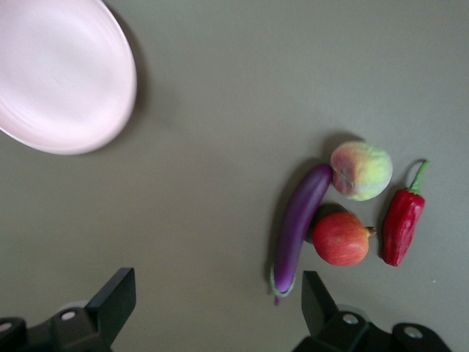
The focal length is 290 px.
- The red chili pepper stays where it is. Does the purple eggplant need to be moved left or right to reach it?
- right
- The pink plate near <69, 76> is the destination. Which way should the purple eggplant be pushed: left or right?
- left
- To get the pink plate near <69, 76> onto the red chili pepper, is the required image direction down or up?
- down
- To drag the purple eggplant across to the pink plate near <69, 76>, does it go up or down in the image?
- up
